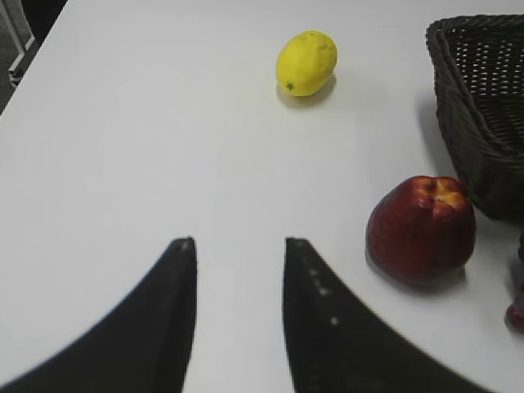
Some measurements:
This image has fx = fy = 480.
Please estimate how far the basket at (484,55) lies ahead of the gripper tips along its pointing axis. (in cm) Format: JSON
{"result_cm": 34.6}

How far should you strafe to line up with the basket at (484,55) in cm? Format: JSON Positive means right.
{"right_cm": 23.1}

